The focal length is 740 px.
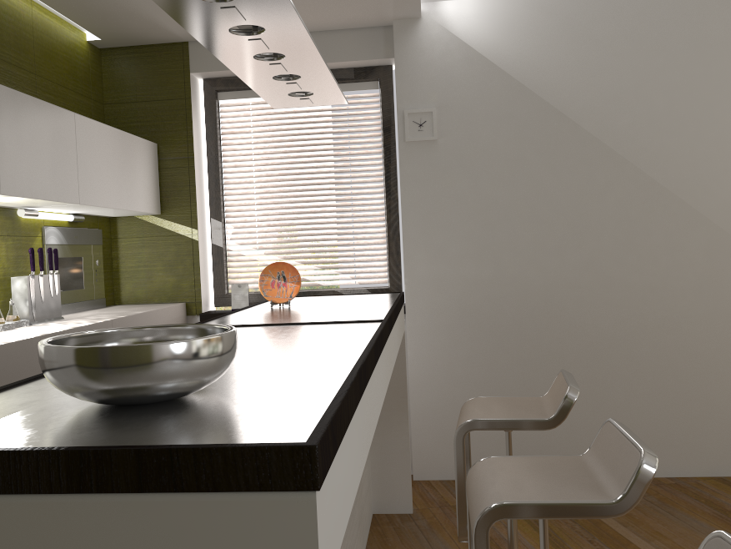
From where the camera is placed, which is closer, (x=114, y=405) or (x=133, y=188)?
(x=114, y=405)

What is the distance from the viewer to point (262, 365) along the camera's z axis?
4.96 feet

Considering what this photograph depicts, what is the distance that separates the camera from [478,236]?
4.25 meters

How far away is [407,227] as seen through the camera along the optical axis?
4.28 metres

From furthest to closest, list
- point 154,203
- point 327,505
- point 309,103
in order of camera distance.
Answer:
point 154,203 > point 309,103 > point 327,505

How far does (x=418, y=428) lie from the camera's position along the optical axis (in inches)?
170

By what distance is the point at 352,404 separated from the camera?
1.22 meters

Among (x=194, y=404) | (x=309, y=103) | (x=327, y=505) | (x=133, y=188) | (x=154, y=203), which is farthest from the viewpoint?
(x=154, y=203)

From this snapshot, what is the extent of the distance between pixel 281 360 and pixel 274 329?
2.17 feet

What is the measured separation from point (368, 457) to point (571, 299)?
4.83 feet

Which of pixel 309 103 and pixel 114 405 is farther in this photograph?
pixel 309 103

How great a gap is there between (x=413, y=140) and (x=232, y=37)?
2.21 metres

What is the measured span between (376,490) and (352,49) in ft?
8.24

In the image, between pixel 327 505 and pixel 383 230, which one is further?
pixel 383 230

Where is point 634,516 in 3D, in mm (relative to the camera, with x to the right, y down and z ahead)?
(1308, 1176, 3631)

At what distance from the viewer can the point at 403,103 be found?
4257 millimetres

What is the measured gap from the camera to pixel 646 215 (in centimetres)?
416

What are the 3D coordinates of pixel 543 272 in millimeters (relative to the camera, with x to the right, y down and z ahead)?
(1013, -12, 4224)

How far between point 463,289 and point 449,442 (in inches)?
35.0

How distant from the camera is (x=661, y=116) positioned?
414 cm

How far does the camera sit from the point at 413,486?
13.8 feet

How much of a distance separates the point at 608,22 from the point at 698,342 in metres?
1.85

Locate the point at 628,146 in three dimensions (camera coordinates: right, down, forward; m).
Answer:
(1.47, -0.72, 4.16)
